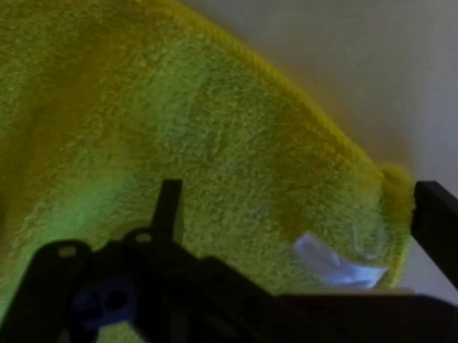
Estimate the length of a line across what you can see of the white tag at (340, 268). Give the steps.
True size ≈ 3.4 cm
Edges: (293, 247), (375, 284)
Size in the image = sqrt((375 - 293)^2 + (284 - 247)^2) = 90 px
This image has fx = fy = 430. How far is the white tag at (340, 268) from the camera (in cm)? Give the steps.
Distance from the camera = focal length * true size / size in the image = 430 * 3.4 / 90 = 16.2 cm
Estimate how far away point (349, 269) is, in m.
0.165
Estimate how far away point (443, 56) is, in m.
0.151
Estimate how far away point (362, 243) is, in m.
0.164
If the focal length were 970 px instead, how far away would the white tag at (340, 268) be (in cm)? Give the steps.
Distance from the camera = focal length * true size / size in the image = 970 * 3.4 / 90 = 36.6 cm
